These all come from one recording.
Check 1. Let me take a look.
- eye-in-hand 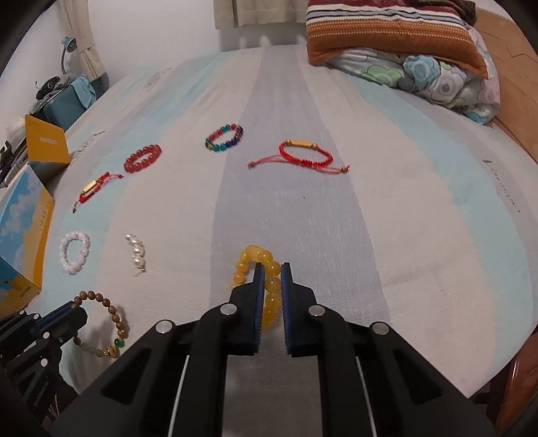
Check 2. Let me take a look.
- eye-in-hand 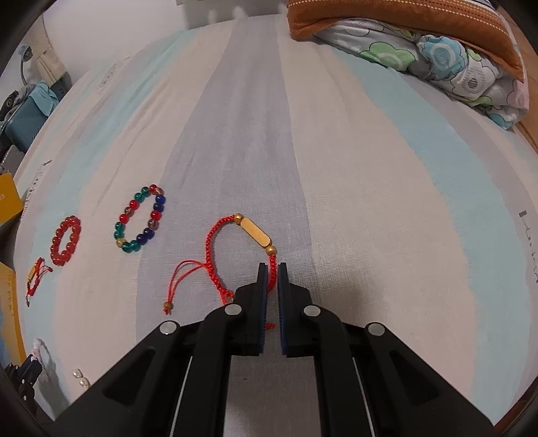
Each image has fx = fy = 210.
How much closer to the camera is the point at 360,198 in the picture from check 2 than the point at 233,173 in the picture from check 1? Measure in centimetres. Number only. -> 6.9
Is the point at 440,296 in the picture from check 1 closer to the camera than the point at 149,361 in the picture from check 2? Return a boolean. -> False
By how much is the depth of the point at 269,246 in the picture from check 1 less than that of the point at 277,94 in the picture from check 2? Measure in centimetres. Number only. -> 8.9
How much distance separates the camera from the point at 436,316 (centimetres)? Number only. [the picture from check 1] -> 12.9
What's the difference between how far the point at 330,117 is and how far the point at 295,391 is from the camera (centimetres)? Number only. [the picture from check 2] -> 13.3
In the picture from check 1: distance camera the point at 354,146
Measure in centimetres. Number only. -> 27.0
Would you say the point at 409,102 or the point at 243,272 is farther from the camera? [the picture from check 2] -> point at 409,102
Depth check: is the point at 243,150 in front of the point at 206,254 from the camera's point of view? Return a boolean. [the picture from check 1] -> False
